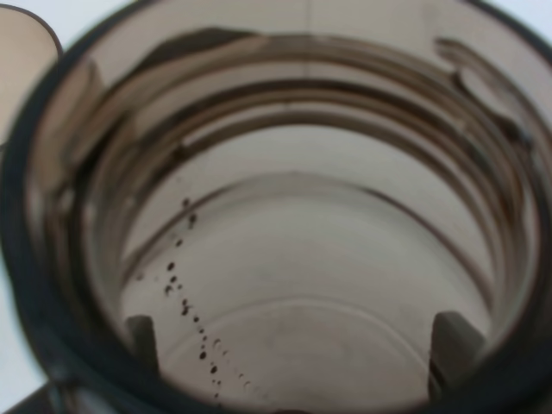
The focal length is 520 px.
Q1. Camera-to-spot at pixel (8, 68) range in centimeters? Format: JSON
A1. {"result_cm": 29}

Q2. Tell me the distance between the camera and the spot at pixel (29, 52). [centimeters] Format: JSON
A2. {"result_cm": 30}

